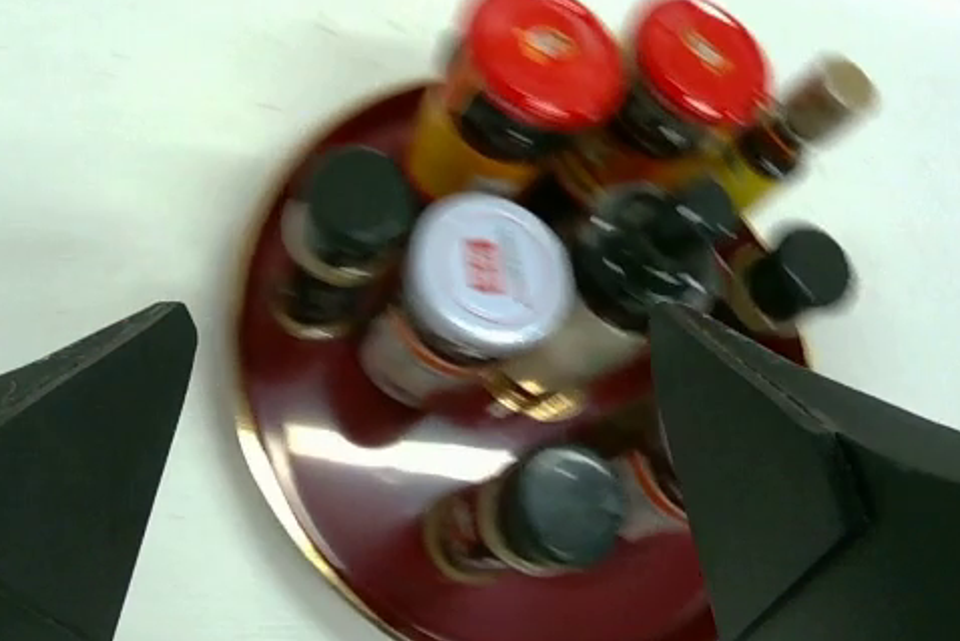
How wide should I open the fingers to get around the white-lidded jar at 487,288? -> 0.056 meters
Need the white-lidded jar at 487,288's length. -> 0.089 meters
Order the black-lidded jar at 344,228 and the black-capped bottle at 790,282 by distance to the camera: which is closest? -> the black-lidded jar
